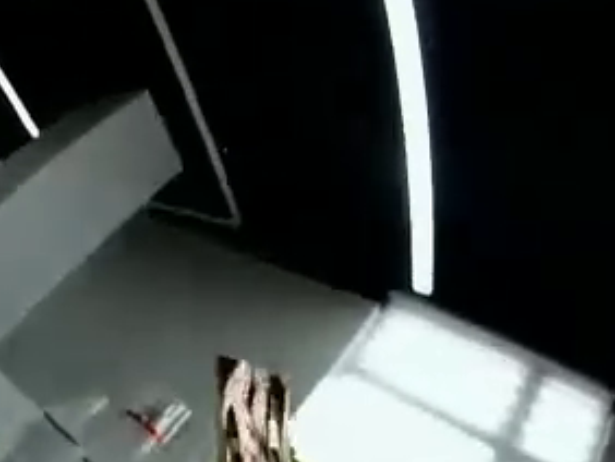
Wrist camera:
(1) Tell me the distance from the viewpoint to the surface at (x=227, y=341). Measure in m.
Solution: 2.86
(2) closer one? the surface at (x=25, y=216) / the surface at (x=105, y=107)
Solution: surface at (x=25, y=216)
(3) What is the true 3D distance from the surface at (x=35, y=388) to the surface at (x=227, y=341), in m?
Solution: 1.43
